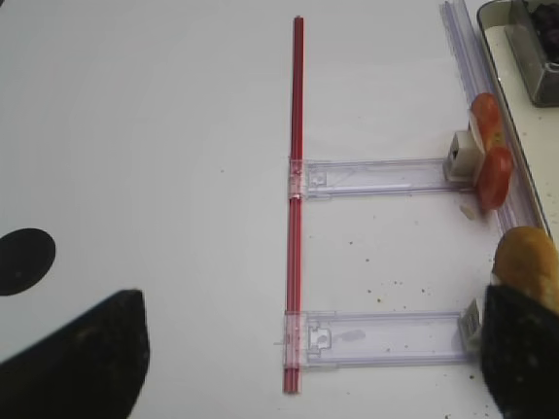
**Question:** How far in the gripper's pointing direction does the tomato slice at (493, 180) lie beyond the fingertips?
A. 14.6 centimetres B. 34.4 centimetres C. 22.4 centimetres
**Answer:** C.

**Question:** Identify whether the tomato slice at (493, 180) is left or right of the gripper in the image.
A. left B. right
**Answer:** B.

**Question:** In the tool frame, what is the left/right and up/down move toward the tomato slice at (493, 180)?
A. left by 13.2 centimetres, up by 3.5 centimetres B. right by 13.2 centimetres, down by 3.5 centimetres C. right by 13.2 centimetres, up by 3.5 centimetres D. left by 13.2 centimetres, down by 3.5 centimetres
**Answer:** B.

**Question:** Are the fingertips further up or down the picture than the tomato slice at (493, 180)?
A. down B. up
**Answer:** A.

